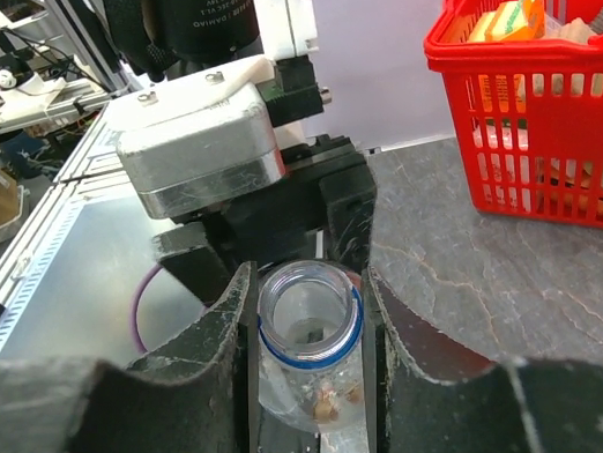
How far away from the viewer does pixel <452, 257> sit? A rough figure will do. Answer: The depth is 53 centimeters.
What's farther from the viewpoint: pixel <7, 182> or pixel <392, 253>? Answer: Pixel <7, 182> sits farther back.
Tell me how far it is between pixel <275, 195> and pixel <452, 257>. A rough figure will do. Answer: I get 40 centimeters.
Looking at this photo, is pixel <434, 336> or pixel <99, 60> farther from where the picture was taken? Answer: Looks like pixel <99, 60>.
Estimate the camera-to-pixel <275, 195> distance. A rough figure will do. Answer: Maybe 19 centimeters.
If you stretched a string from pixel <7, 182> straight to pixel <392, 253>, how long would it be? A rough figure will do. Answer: I'd say 254 centimeters.
